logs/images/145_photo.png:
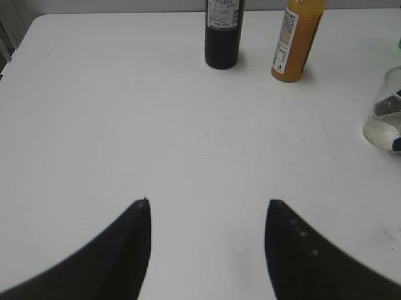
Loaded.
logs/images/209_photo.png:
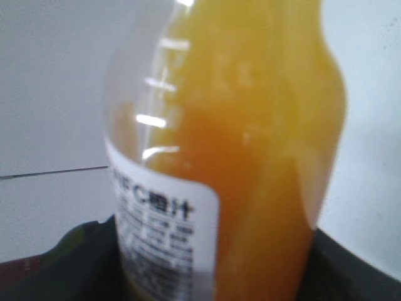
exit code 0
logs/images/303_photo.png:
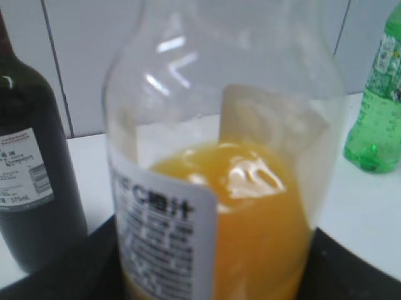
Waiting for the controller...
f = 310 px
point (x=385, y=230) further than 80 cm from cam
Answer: no
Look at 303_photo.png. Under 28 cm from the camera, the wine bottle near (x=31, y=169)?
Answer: yes
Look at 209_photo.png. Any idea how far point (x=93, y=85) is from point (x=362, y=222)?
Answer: I'd say 33.1 cm.
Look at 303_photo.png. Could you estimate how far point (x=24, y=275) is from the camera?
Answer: About 25.4 cm.
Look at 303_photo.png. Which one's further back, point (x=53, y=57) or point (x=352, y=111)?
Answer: The farther one is point (x=352, y=111).
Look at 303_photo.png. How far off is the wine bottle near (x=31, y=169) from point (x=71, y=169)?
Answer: Just about 4.0 cm.
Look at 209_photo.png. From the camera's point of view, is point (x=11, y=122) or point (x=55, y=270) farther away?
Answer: Point (x=11, y=122) is the more distant one.
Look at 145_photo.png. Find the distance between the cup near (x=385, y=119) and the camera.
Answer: It's 38.4 cm away.
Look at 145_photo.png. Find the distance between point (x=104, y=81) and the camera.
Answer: 48.1 cm, roughly.
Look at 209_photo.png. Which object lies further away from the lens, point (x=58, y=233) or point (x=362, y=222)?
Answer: Point (x=58, y=233) is the more distant one.
